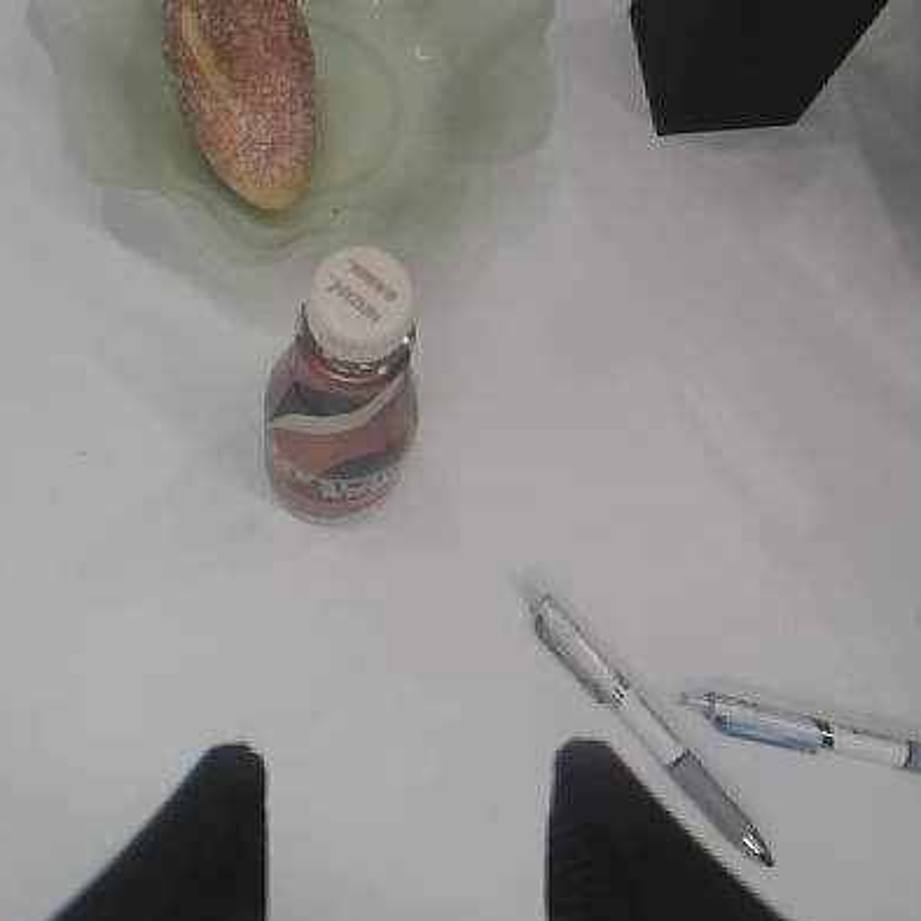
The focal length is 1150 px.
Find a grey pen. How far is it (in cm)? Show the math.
Pixel: (559, 632)
Edge pixels: (533, 603), (772, 863)
Span in pixels = sqrt((772 - 533)^2 + (863 - 603)^2) = 353 px
True span: about 13.9 cm
Depth = focal length * true span / span in pixels = 1150 * 13.9 / 353 = 45.3 cm
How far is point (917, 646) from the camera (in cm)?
49.6
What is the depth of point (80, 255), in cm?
50.3
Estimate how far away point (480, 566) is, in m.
0.49
